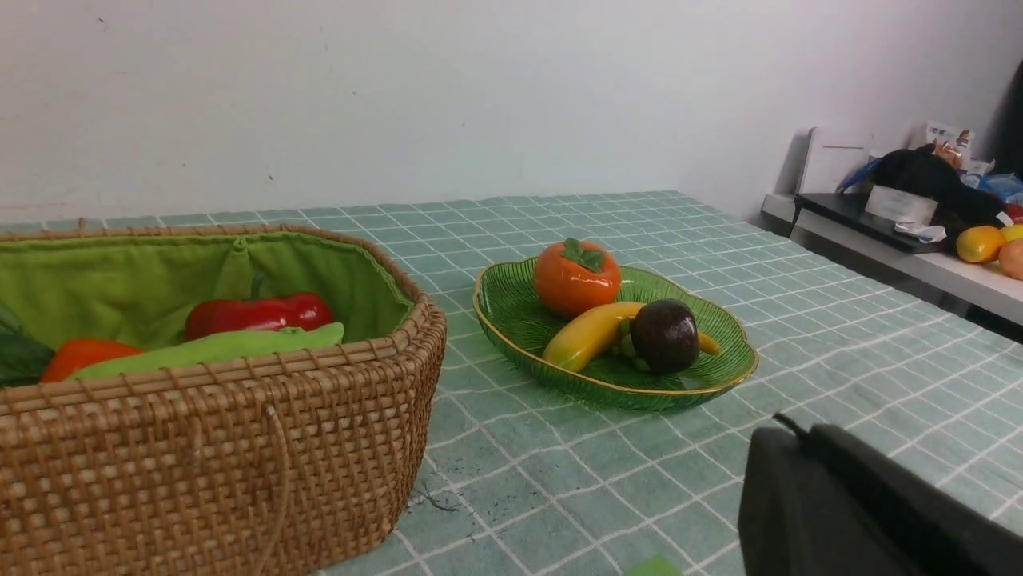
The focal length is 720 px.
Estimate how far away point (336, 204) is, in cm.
82.9
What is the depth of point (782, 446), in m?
0.106
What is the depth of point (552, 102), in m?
0.944
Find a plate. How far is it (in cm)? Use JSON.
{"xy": [520, 325], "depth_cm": 64.3}
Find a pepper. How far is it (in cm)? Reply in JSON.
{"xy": [300, 310], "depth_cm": 42.2}
